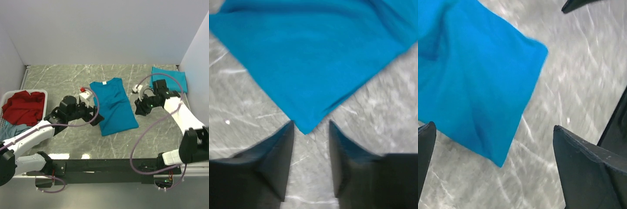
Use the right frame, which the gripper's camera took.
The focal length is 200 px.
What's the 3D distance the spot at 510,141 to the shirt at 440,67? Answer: ~0.153 m
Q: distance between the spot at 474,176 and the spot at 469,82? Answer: ~0.138 m
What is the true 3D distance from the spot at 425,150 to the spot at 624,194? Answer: ~0.110 m
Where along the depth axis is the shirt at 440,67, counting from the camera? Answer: ~0.290 m
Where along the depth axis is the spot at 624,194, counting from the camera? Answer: ~0.067 m
